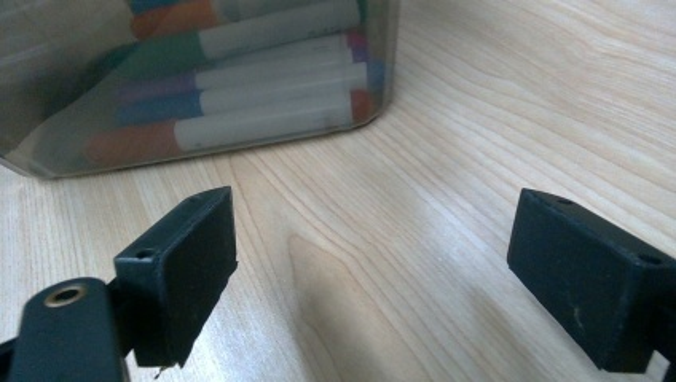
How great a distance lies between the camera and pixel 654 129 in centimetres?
14.2

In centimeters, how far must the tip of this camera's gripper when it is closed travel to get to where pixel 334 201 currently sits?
3.5

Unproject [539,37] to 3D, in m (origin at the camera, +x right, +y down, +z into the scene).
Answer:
(0.110, -0.083, 0.187)

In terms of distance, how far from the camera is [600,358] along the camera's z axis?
2.57 inches

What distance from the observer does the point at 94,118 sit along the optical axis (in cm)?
16.1

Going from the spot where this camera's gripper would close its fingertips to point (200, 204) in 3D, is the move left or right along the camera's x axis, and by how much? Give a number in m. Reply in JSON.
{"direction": "left", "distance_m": 0.042}

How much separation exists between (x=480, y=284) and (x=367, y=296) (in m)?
0.039

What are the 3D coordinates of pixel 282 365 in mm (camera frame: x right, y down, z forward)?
(-18, 57, 111)

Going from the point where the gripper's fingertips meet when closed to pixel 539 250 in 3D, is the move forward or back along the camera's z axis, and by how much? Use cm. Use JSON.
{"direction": "back", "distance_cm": 3.0}

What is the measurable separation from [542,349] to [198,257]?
0.102 m

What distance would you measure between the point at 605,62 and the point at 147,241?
0.210 metres

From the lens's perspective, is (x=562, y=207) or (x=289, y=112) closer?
(x=562, y=207)

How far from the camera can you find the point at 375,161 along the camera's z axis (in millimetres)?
154

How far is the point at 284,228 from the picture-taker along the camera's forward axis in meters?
0.141

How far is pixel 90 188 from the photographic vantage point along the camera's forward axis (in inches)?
6.80

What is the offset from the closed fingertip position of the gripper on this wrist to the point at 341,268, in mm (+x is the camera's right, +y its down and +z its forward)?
(-7, 22, 15)

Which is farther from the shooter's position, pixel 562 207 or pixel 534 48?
pixel 534 48

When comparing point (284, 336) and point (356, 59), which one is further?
point (356, 59)

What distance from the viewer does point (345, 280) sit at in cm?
12.5

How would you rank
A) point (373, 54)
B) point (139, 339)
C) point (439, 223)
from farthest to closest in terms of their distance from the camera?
point (373, 54) → point (439, 223) → point (139, 339)

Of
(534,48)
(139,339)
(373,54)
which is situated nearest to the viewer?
(139,339)

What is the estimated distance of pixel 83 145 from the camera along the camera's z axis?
167 mm

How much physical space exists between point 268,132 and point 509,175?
4.20 inches

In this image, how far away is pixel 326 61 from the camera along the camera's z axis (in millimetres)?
154

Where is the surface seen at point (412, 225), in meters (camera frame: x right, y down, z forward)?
(0.029, 0.013, 0.134)

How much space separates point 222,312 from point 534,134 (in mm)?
147
